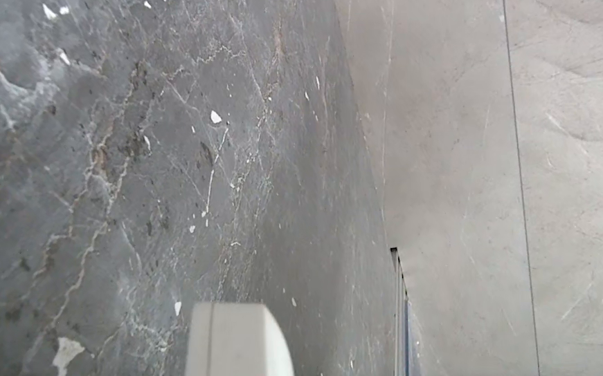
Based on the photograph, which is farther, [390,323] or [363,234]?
[390,323]

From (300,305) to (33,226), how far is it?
17.9 centimetres

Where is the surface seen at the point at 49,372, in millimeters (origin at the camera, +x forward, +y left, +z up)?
(92, 53, -36)

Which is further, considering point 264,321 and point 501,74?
point 501,74

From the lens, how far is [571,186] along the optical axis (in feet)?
2.127

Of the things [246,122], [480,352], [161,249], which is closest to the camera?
[161,249]

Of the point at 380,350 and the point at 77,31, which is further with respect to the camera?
the point at 380,350

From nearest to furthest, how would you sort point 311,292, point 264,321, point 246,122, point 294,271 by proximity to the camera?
1. point 264,321
2. point 246,122
3. point 294,271
4. point 311,292

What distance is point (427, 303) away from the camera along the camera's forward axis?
2.551 ft

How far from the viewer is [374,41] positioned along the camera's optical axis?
0.609 m

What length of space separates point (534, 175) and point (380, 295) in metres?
0.285

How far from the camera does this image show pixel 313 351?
0.875 ft

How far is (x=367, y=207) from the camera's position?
53.3 cm

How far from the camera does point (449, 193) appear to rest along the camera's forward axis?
0.685 m

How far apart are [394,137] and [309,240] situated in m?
0.403

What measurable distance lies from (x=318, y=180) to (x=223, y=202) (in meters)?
0.159

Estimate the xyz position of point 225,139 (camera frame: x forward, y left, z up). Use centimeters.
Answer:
(19.5, 3.3, 1.9)

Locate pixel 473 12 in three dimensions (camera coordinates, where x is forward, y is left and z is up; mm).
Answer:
(580, -200, 194)

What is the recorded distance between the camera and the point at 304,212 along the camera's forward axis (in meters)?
0.291

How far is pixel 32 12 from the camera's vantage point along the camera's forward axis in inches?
4.06

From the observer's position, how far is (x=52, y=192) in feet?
0.330

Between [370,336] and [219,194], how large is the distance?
0.293 metres
